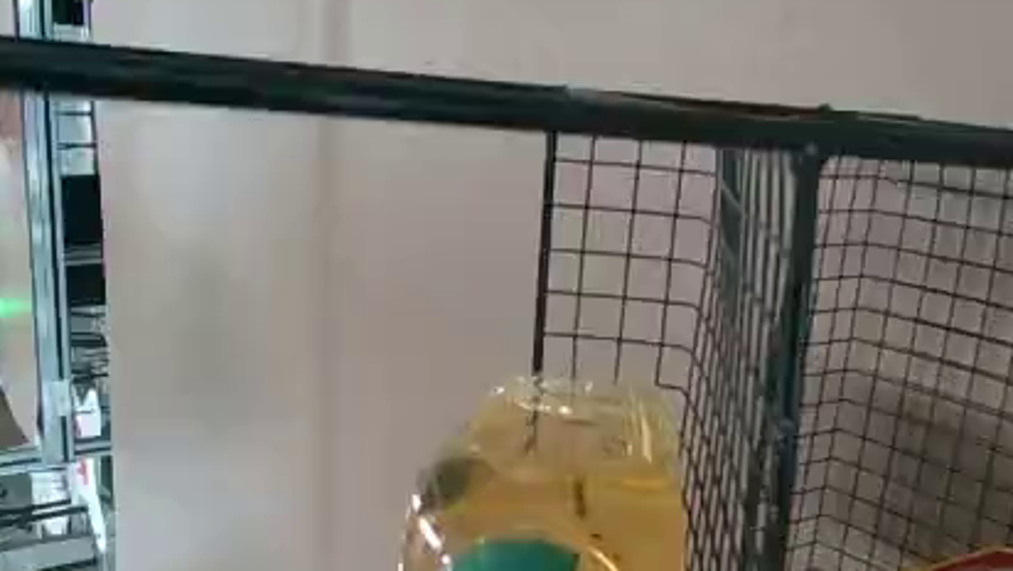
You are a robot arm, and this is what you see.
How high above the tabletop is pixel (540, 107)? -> About 268 millimeters
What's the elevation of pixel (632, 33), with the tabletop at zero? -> About 0 millimeters
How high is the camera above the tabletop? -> About 336 millimeters
